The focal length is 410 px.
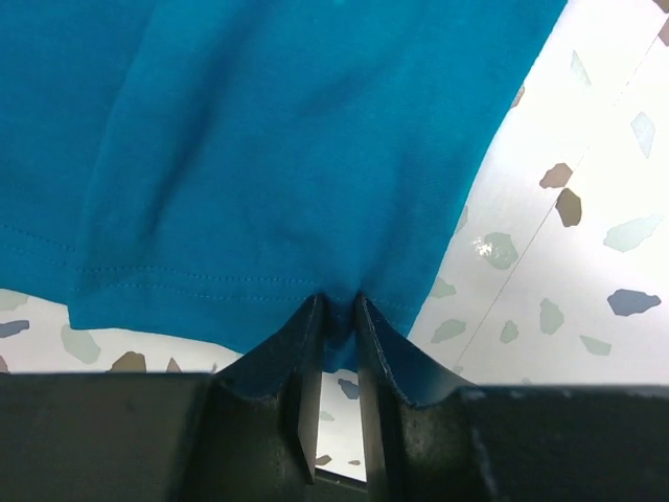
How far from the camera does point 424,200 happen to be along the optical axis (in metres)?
0.14

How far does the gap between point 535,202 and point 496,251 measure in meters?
0.02

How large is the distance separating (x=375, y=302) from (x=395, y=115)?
6.3 centimetres

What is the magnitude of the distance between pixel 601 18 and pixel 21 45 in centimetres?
17.1

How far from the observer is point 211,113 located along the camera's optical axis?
0.13 metres

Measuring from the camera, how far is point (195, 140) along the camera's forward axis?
13.0 centimetres

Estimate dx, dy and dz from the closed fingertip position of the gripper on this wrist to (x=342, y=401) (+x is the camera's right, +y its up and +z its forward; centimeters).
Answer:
(0.1, -4.2, 2.1)

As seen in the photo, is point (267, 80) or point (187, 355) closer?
point (267, 80)

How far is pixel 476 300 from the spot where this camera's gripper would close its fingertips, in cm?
5.1

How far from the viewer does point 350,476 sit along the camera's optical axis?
0.19m

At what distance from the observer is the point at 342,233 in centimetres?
13.8

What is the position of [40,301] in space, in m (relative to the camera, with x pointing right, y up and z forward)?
(-0.115, -0.017, 0.154)

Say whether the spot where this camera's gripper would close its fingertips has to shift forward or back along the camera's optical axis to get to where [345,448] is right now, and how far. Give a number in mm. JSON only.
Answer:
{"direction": "forward", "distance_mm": 31}

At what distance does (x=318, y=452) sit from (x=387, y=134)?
13.8 cm

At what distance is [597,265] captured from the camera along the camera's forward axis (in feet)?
0.48

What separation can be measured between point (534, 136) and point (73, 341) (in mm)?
185

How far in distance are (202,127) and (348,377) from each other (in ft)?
0.35

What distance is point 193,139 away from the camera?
0.13 m

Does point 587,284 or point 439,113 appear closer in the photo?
point 439,113

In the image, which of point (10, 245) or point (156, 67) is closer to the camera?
point (156, 67)

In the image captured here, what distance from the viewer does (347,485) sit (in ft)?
0.61

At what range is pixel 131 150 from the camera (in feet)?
0.42

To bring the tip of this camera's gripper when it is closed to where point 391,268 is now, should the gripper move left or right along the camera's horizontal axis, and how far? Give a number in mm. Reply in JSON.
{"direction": "right", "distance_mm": 18}

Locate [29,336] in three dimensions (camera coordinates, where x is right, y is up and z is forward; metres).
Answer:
(-0.123, -0.031, 0.160)

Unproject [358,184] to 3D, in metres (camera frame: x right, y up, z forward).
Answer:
(0.005, 0.024, 0.134)
